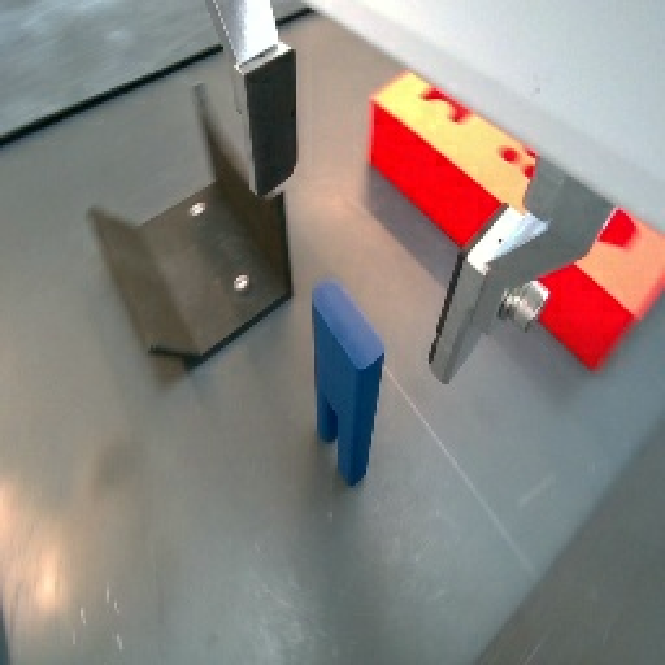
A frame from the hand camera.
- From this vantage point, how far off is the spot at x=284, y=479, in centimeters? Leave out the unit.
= 24.9
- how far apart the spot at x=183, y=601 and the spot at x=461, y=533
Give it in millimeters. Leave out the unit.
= 158
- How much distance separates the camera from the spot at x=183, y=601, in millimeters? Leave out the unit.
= 219
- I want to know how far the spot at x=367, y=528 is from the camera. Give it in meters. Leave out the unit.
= 0.236
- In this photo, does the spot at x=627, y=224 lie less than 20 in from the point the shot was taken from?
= Yes.
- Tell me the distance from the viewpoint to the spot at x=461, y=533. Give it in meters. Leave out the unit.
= 0.233
